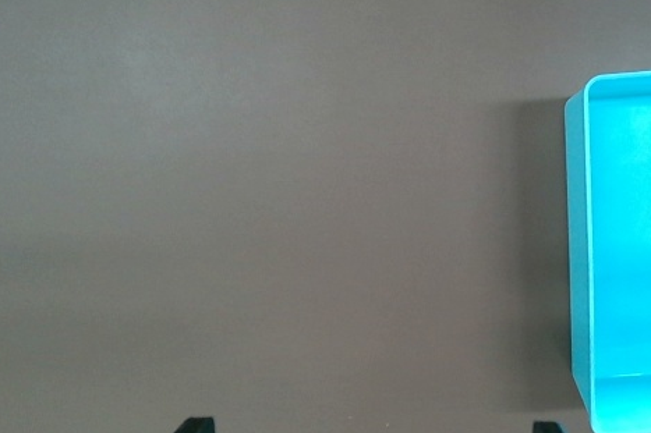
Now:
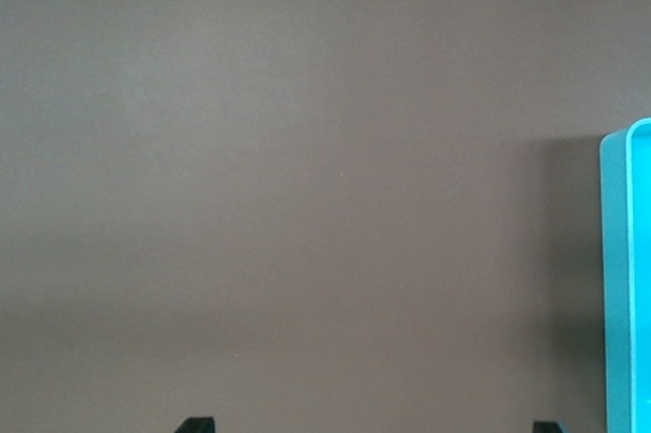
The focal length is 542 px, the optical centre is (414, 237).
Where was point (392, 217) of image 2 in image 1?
[376, 174]
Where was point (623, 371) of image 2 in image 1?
[585, 308]
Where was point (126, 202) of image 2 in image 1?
[127, 161]
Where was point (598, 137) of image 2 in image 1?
[563, 99]
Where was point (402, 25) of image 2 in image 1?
out of view
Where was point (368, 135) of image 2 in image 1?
[354, 98]
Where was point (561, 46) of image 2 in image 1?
[528, 17]
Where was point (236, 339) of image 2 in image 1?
[231, 289]
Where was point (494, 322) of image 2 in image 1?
[469, 271]
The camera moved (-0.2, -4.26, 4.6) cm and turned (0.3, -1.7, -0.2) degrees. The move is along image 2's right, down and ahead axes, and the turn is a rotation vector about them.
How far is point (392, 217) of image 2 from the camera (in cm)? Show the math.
Same point in image 1: (376, 174)
Lens distortion: small
With the camera's turn undone = (376, 174) rotated by (-0.3, 1.7, 0.2) degrees = (392, 177)
Shift in y = 177 - 217 = -40 px
Pixels from centre = 177 - 237 = -60 px
Depth = (focal length * move down - pixels from centre * move ahead) / shift = (542 * (-4.26) - (-60) * 4.6) / (-40) = (-2308.92 - (-276)) / (-40) = -2032.92 / (-40) = 50.8 cm
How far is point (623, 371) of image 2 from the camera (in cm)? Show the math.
Same point in image 1: (585, 308)
Lens distortion: small
With the camera's turn undone = (585, 308) rotated by (-0.3, 1.7, 0.2) degrees = (603, 312)
Shift in y = 312 - 371 = -59 px
Pixels from centre = 312 - 237 = 75 px
Depth = (focal length * move down - pixels from centre * move ahead) / shift = (542 * (-4.26) - 75 * 4.6) / (-59) = (-2308.92 - 345) / (-59) = -2653.92 / (-59) = 45.0 cm
